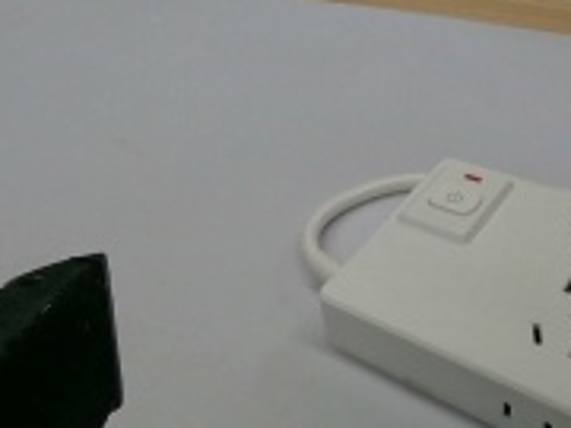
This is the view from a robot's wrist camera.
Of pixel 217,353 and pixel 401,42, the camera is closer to pixel 217,353.
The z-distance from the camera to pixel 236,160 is 0.339 meters.
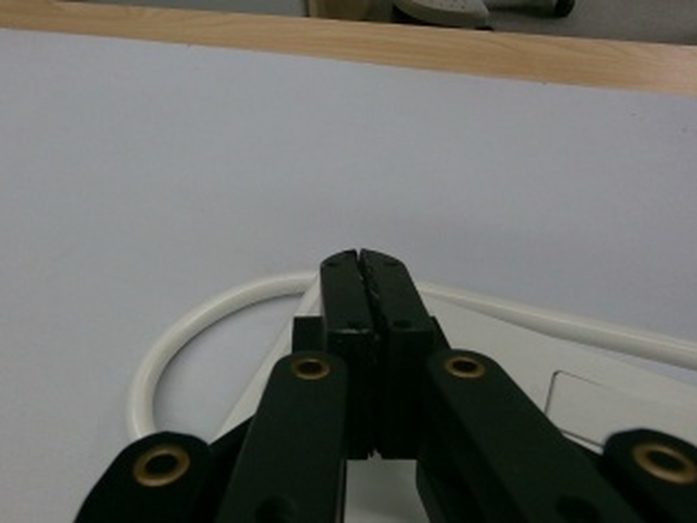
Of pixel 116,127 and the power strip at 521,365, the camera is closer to the power strip at 521,365.
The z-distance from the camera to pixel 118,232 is 0.178 meters.
